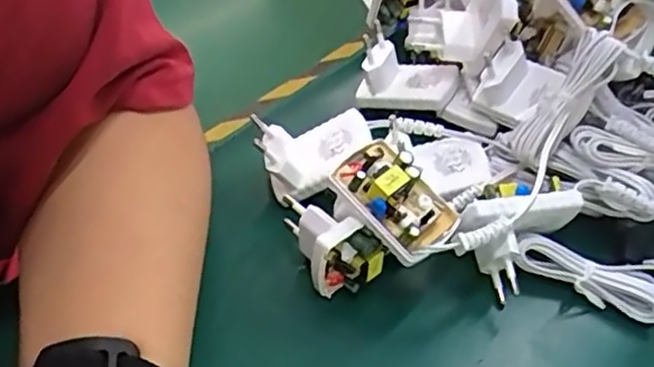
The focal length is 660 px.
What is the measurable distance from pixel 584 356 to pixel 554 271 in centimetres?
4.3

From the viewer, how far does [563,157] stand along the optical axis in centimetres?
36.4

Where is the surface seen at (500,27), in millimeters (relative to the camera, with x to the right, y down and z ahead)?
(94, -85, 360)

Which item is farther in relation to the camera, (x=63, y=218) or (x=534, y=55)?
(x=534, y=55)

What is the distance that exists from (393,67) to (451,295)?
15.9cm

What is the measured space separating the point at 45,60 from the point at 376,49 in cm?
21.5

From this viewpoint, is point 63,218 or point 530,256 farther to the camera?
point 530,256

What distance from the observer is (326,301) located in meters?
0.32

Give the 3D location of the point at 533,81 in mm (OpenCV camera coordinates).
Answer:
(118, -59, 378)

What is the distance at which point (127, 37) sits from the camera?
28.4cm

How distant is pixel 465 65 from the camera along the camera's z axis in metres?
0.40

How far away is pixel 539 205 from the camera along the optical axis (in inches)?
12.67

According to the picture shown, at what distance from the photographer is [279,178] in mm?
352

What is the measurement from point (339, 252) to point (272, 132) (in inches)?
3.29

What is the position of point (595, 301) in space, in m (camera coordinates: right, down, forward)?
(0.135, 0.059, 0.332)

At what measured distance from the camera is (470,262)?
0.34 m

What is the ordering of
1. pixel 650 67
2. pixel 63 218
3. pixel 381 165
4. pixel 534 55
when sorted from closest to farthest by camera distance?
pixel 63 218 → pixel 381 165 → pixel 650 67 → pixel 534 55

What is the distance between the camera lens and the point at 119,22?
280mm

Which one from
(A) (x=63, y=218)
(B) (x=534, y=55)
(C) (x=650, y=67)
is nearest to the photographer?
(A) (x=63, y=218)

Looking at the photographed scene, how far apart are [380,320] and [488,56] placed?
5.96 inches

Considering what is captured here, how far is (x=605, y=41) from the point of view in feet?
1.08

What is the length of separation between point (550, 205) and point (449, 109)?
10.3 centimetres
